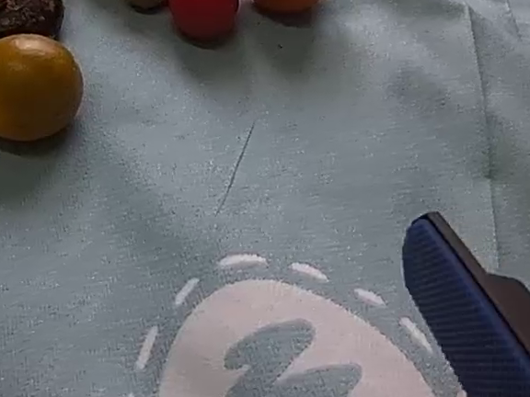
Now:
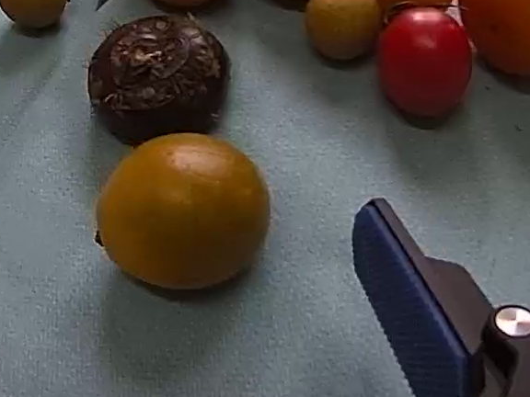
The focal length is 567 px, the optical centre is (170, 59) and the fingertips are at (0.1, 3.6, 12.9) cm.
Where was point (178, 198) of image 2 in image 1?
[15, 66]
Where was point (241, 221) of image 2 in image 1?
[59, 81]
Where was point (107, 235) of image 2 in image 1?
out of view
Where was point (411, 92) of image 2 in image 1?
[192, 21]
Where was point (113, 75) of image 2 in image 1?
out of view
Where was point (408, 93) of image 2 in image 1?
[190, 22]
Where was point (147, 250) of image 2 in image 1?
out of view
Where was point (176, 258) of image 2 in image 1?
[16, 110]
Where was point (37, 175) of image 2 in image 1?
out of view
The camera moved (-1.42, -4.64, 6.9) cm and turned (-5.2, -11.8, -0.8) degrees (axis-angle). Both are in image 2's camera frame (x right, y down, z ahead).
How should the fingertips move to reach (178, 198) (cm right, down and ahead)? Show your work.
Match in image 1: (15, 66)
Lens distortion: small
Without the rotation = (15, 66) rotated by (5.2, 11.8, 0.8) degrees = (135, 14)
Shift in y = 14 − 198 = -184 px
Pixels from centre = 14 − 59 = -45 px
Depth = (focal length × move down − pixels from centre × move ahead) / shift = (567 × (-4.64) − (-45) × 6.9) / (-184) = (-2630.88 − (-310.5)) / (-184) = -2320.38 / (-184) = 12.6 cm
Right of the camera = (x − centre x) × depth / focal length = (178 − 170) × 12.6 / 567 = 0.2 cm
Down from the camera = (y − centre y) × depth / focal length = (198 − 59) × 12.6 / 567 = 3.1 cm
Offset = (right, down, depth) − fingertips = (0.2, 3.1, 12.6) − (0.1, 3.6, 12.9) = (0.1, -0.5, -0.3) cm
Would closing now pinch that exact spot? yes
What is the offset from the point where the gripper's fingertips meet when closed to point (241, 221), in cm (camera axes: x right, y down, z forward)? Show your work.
Match in image 1: (59, 81)
Lens distortion: small
Without the rotation = (59, 81) rotated by (5.2, 11.8, 0.8) degrees = (177, 29)
Shift in y = 29 − 221 = -192 px
Pixels from centre = 29 − 59 = -30 px
Depth = (focal length × move down − pixels from centre × move ahead) / shift = (567 × (-4.64) − (-30) × 6.9) / (-192) = (-2630.88 − (-207)) / (-192) = -2423.88 / (-192) = 12.6 cm
Right of the camera = (x − centre x) × depth / focal length = (241 − 170) × 12.6 / 567 = 1.6 cm
Down from the camera = (y − centre y) × depth / focal length = (221 − 59) × 12.6 / 567 = 3.6 cm
Offset = (right, down, depth) − fingertips = (1.6, 3.6, 12.6) − (0.1, 3.6, 12.9) = (1.5, 0.0, -0.3) cm
Would closing now pinch that exact spot? yes
